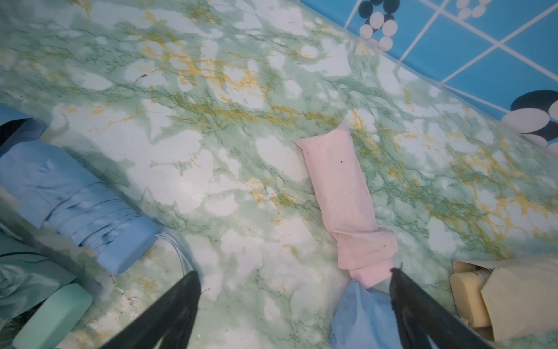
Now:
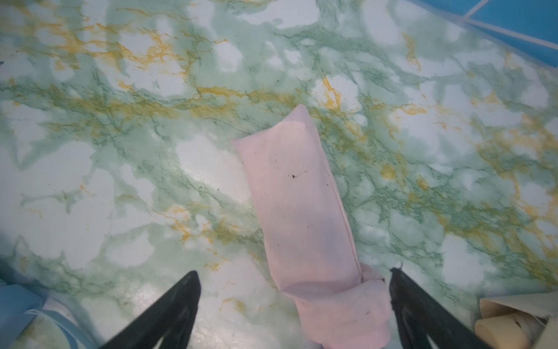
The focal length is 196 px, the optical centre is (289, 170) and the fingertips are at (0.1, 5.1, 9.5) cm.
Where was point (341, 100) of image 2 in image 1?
[363, 124]
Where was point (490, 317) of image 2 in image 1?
[460, 272]
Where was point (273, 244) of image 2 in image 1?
[328, 200]
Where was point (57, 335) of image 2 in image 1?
[167, 258]
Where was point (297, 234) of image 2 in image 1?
[343, 195]
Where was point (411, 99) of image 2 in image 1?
[408, 128]
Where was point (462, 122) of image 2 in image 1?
[440, 147]
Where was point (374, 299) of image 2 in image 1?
[387, 239]
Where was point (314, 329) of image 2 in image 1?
[349, 258]
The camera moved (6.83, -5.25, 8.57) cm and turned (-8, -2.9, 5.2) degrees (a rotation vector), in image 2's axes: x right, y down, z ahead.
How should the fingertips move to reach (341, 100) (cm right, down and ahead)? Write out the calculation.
In image 1: (363, 124)
Lens distortion: small
Corrected for the turn = (363, 124) rotated by (8, 2.9, -5.2) degrees = (372, 85)
Parallax in x = 372 - 341 = 31 px
Pixels from centre = 372 - 289 = 83 px
Depth = (focal length * move right - pixels from centre * move ahead) / parallax = (196 * 6.83 - 83 * 8.57) / 31 = (1338.68 - 711.31) / 31 = 627.37 / 31 = 20.2 cm
Right of the camera ≈ 5.4 cm
Down from the camera ≈ -6.8 cm
From the fingertips = (right, down, depth) - fingertips = (5.4, -6.8, 20.2) - (0.1, 5.1, 9.5) = (5.3, -11.9, 10.7) cm
Between the fingers? no
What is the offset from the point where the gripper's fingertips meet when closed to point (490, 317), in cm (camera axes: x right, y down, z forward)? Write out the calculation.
In image 1: (460, 272)
Lens distortion: small
Corrected for the turn = (460, 272) rotated by (8, 2.9, -5.2) degrees = (475, 227)
Parallax in y = 227 - 317 = -90 px
Pixels from centre = 227 - 170 = 57 px
Depth = (focal length * move down - pixels from centre * move ahead) / parallax = (196 * (-5.25) - 57 * 8.57) / (-90) = (-1029 - 488.49) / (-90) = -1517.49 / (-90) = 16.9 cm
Right of the camera ≈ 17.4 cm
Down from the camera ≈ 12.0 cm
From the fingertips = (right, down, depth) - fingertips = (17.4, 12.0, 16.9) - (0.1, 5.1, 9.5) = (17.3, 6.9, 7.4) cm
Between the fingers? no
